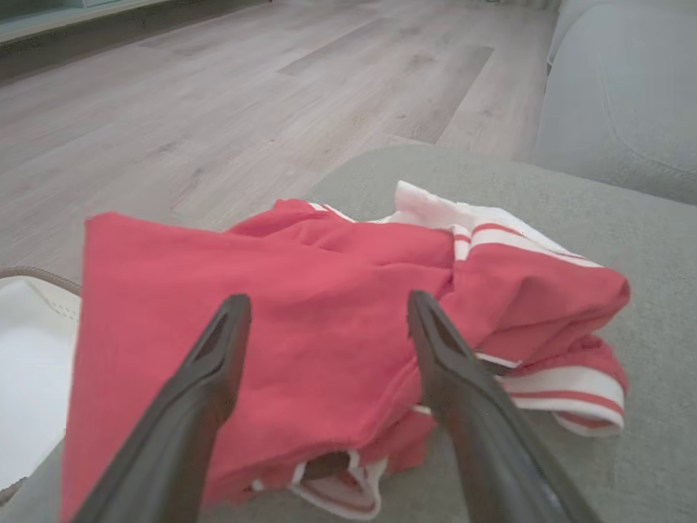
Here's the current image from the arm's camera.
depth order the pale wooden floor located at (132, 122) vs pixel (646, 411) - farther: pale wooden floor located at (132, 122)
